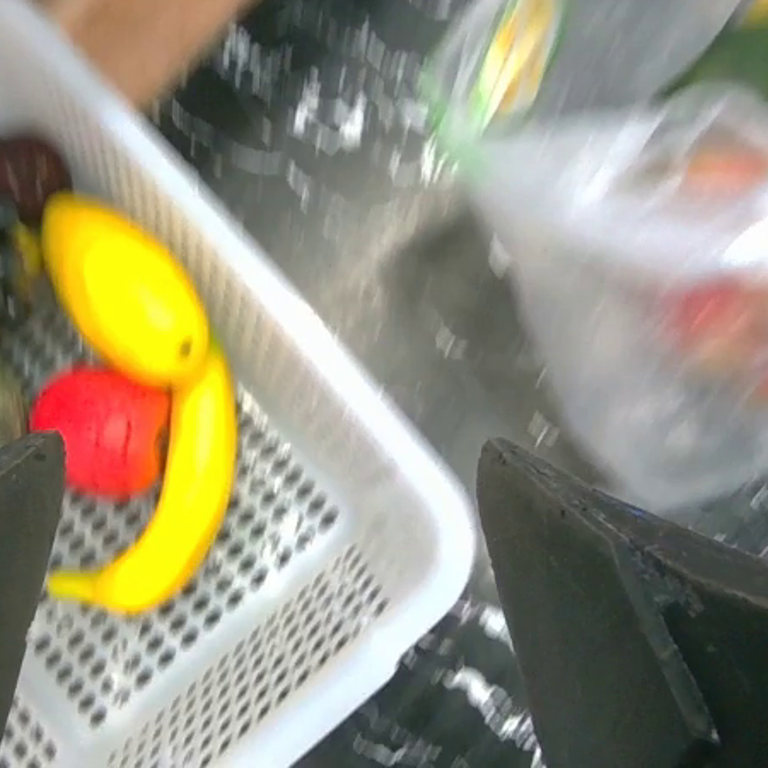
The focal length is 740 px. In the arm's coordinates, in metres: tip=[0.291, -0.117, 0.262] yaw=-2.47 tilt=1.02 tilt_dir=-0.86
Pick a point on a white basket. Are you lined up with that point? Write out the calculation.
White basket: at (388, 512)
Where the gripper would land if it went straight down: (302, 465)
Error right in the image ~ 0.038 m
Error up in the image ~ -0.020 m
Image right, in the arm's axes = (cos(yaw), sin(yaw)) = (cos(-2.47), sin(-2.47)) = (-0.783, -0.622)
Image up, in the arm's axes = (-sin(yaw), cos(yaw)) = (0.622, -0.783)
Move = error right * image right + error up * image up = 0.038 * (-0.783, -0.622) + (-0.020) * (0.622, -0.783) = (-0.042, -0.008) m
Target = tip + move = (0.291, -0.117) + (-0.042, -0.008) = (0.249, -0.125) m
Distance to move = sqrt((-0.042)**2 + (-0.008)**2) = 0.043 m
Lined up (within 0.02 m)? 0.043 >= 0.02, so no
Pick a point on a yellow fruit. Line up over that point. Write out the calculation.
Yellow fruit: at (123, 289)
Where the gripper would land if it went straight down: (302, 465)
Error right in the image ~ -0.076 m
Error up in the image ~ 0.075 m
Image right, in the arm's axes = (cos(yaw), sin(yaw)) = (cos(-2.47), sin(-2.47)) = (-0.783, -0.622)
Image up, in the arm's axes = (-sin(yaw), cos(yaw)) = (0.622, -0.783)
Move = error right * image right + error up * image up = -0.076 * (-0.783, -0.622) + 0.075 * (0.622, -0.783) = (0.106, -0.011) m
Target = tip + move = (0.291, -0.117) + (0.106, -0.011) = (0.397, -0.128) m
Distance to move = sqrt(0.106**2 + (-0.011)**2) = 0.107 m
Lined up already (within 0.02 m)? 0.107 >= 0.02, so no
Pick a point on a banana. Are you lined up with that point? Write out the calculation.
Banana: at (181, 478)
Where the gripper would land if it went straight down: (302, 465)
Error right in the image ~ -0.057 m
Error up in the image ~ -0.007 m
Image right, in the arm's axes = (cos(yaw), sin(yaw)) = (cos(-2.47), sin(-2.47)) = (-0.783, -0.622)
Image up, in the arm's axes = (-sin(yaw), cos(yaw)) = (0.622, -0.783)
Move = error right * image right + error up * image up = -0.057 * (-0.783, -0.622) + (-0.007) * (0.622, -0.783) = (0.040, 0.041) m
Target = tip + move = (0.291, -0.117) + (0.040, 0.041) = (0.331, -0.076) m
Distance to move = sqrt(0.040**2 + 0.041**2) = 0.057 m
Lined up (within 0.02 m)? 0.057 >= 0.02, so no
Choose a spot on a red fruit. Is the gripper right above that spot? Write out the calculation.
Red fruit: at (101, 429)
Where the gripper would land if it went straight down: (302, 465)
Error right in the image ~ -0.090 m
Error up in the image ~ 0.015 m
Image right, in the arm's axes = (cos(yaw), sin(yaw)) = (cos(-2.47), sin(-2.47)) = (-0.783, -0.622)
Image up, in the arm's axes = (-sin(yaw), cos(yaw)) = (0.622, -0.783)
Move = error right * image right + error up * image up = -0.090 * (-0.783, -0.622) + 0.015 * (0.622, -0.783) = (0.080, 0.044) m
Target = tip + move = (0.291, -0.117) + (0.080, 0.044) = (0.371, -0.073) m
Distance to move = sqrt(0.080**2 + 0.044**2) = 0.091 m
Lined up (within 0.02 m)? 0.091 >= 0.02, so no
